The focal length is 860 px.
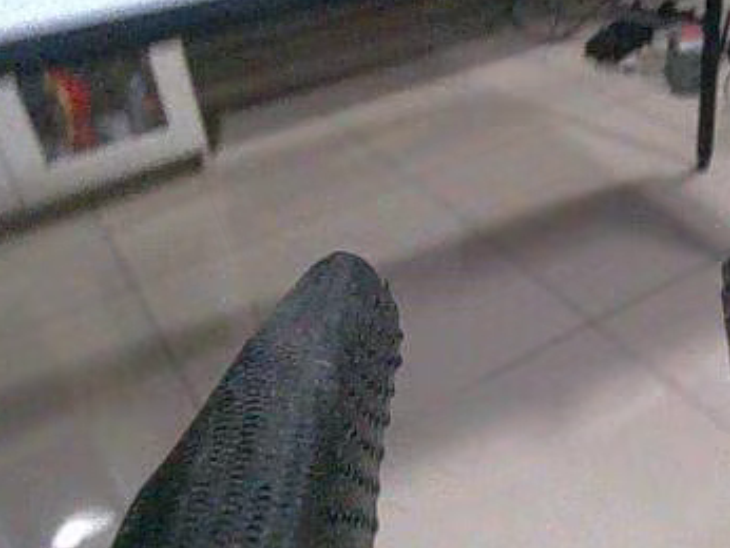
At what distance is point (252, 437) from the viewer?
0.070 m

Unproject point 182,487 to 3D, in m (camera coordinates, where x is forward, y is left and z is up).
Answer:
(0.067, 0.013, -0.016)

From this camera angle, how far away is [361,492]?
7.6cm

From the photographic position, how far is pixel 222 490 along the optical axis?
2.59 inches

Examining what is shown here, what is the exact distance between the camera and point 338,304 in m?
0.090

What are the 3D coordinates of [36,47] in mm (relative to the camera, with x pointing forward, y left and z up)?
(475, 171, 120)

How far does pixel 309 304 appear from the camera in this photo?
92 millimetres

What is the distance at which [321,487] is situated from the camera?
2.62 inches

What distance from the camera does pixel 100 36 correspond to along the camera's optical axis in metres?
0.481

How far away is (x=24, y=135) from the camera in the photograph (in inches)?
59.58

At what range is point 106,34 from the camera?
48.1cm
